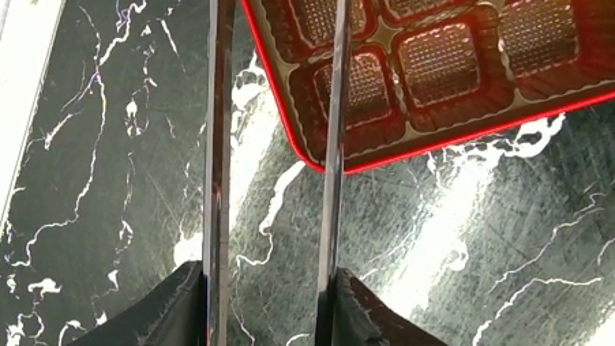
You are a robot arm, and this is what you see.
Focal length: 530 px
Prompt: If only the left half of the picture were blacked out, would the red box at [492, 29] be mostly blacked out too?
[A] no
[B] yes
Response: [A]

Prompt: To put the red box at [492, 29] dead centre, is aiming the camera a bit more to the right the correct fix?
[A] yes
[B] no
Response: [A]

